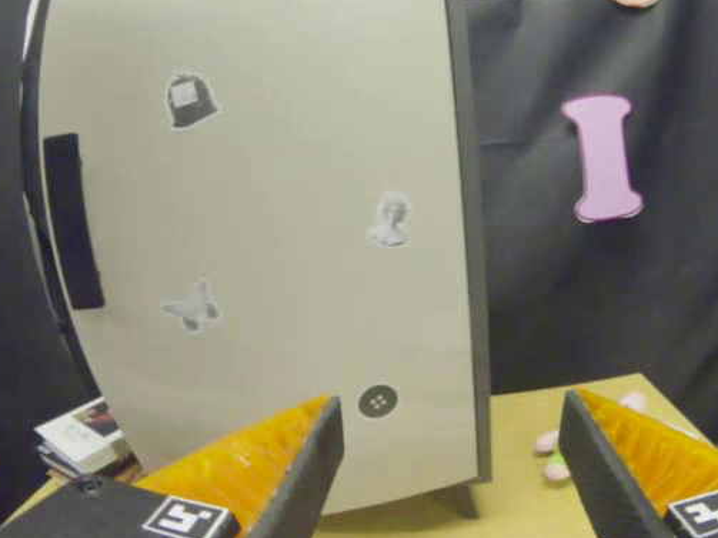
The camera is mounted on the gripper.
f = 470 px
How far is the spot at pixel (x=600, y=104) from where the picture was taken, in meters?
0.911 meters
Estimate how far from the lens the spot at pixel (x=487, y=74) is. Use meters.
0.964 meters
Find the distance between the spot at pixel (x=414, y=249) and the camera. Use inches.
16.6 inches
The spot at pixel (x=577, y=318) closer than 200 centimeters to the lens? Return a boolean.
true
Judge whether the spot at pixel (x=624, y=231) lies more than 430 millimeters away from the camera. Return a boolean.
true
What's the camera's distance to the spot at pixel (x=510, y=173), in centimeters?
99.2 centimeters
